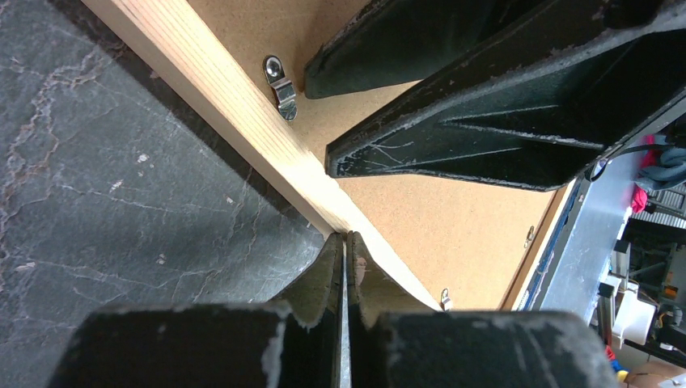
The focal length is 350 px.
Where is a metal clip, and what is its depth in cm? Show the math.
Location: (279, 82)
Opposite edges: (270, 56), (293, 118)
Size in the image = √((293 - 270)² + (118 - 56)²) = 66 px
Real size ≈ 2.2 cm
Distance = focal length · real size / size in the image = 350 · 2.2 / 66 = 11.7 cm
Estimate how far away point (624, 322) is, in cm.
91.6
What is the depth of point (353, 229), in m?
0.149
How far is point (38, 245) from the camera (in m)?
0.094
